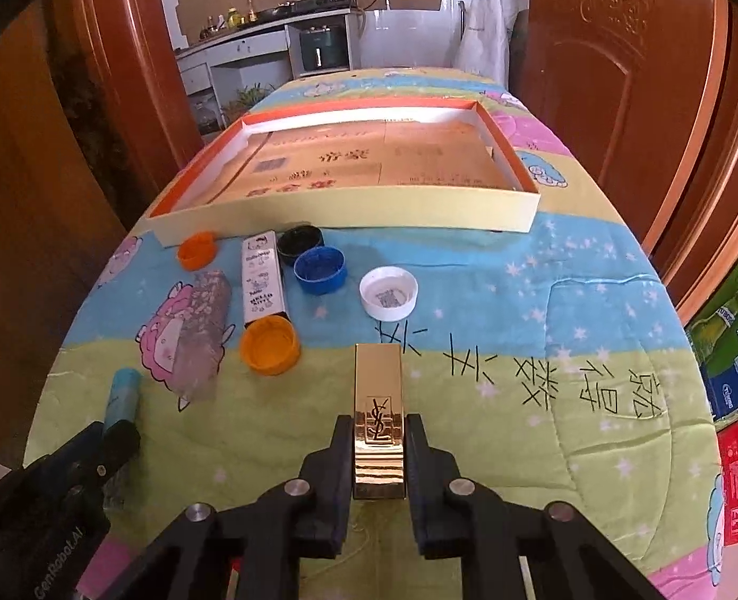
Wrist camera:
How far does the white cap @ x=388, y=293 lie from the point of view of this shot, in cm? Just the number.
17.6
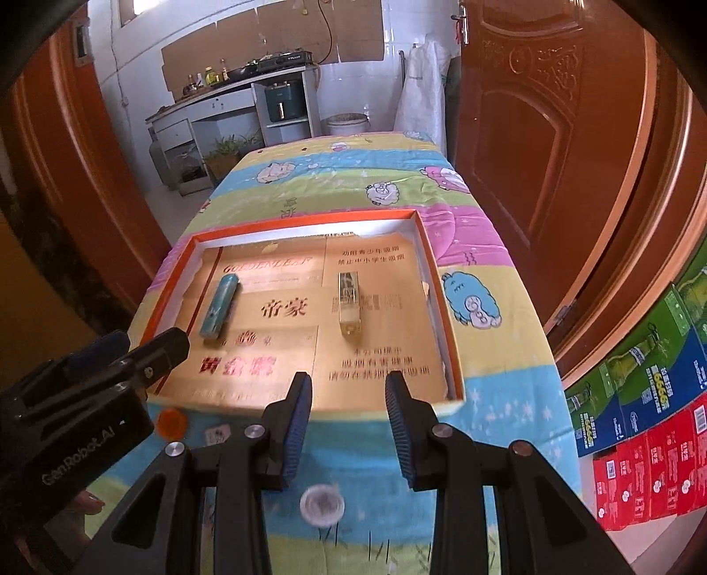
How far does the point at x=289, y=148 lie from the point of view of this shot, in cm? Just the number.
58.8
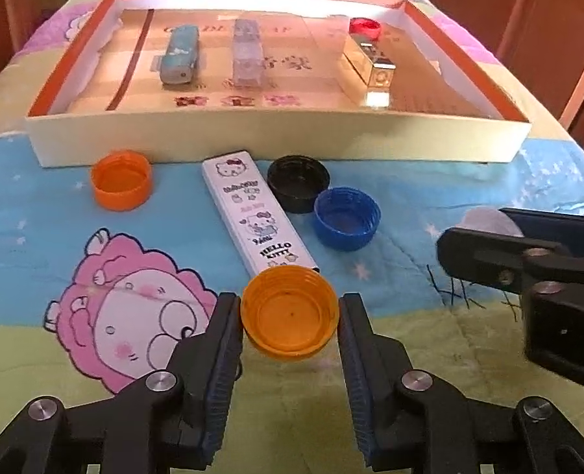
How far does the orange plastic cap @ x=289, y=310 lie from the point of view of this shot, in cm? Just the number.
12.3
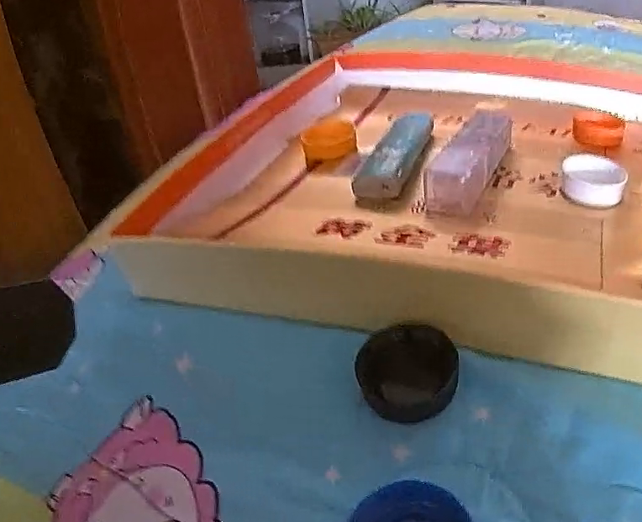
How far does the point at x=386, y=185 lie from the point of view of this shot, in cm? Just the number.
22.7
